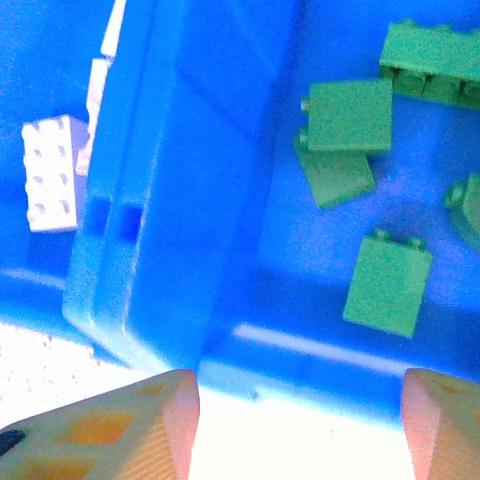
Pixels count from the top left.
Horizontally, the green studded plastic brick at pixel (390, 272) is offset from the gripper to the right.
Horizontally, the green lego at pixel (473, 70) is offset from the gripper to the right.
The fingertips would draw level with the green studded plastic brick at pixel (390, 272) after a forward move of 0.082 m.
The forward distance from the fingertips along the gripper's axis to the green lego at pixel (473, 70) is 0.118 m.
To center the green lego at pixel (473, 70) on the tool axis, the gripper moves 0.077 m to the right and 0.065 m up.
